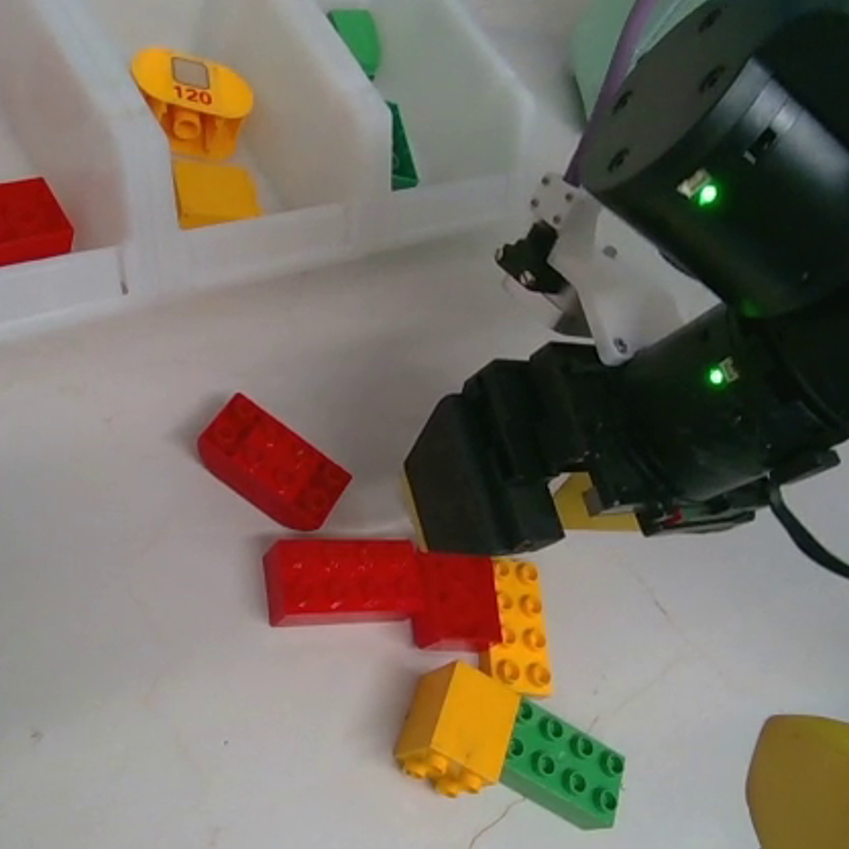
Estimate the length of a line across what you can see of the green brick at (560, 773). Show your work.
Physical size ≈ 3.4 cm
Edge pixels: (543, 805), (583, 734)
Apparent size = √((583 - 543)² + (805 - 734)²) = 81 px
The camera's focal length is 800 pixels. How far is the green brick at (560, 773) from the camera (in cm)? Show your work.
Depth = focal length · physical size / apparent size = 800 · 3.4 / 81 = 33.6 cm
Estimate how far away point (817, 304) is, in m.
0.208
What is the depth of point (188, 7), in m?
0.429
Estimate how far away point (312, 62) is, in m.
0.387
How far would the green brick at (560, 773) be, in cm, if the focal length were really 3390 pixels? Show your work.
Depth = focal length · physical size / apparent size = 3390 · 3.4 / 81 = 142.3 cm
